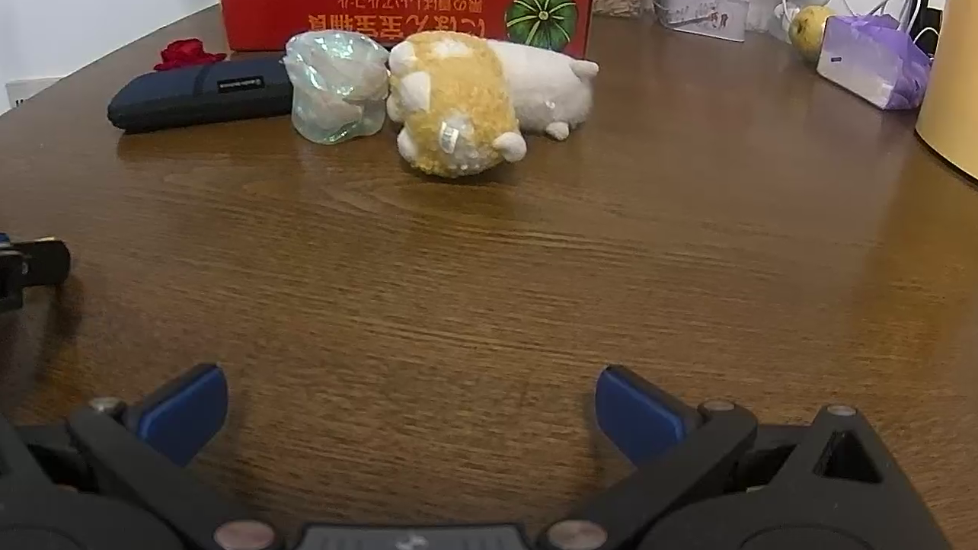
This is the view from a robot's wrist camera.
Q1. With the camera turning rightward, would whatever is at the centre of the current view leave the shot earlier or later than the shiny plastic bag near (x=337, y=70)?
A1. later

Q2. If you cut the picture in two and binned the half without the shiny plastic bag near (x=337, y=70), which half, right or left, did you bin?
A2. right

